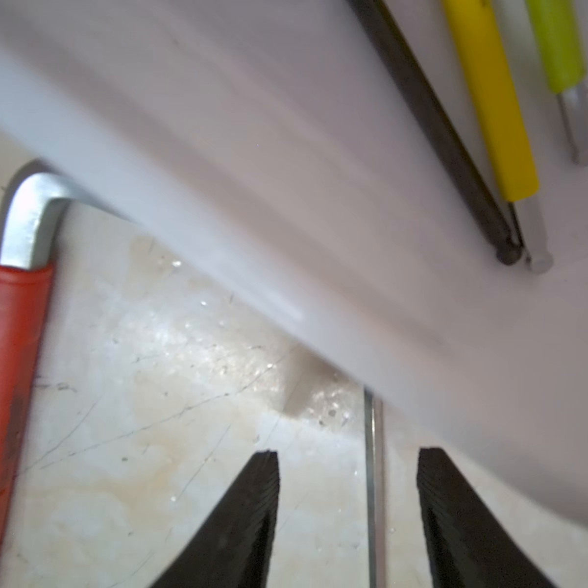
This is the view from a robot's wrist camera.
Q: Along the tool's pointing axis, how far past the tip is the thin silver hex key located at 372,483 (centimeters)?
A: 1.5 cm.
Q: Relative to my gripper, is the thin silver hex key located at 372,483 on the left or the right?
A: Right.
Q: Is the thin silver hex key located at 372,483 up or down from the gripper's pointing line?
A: Down.
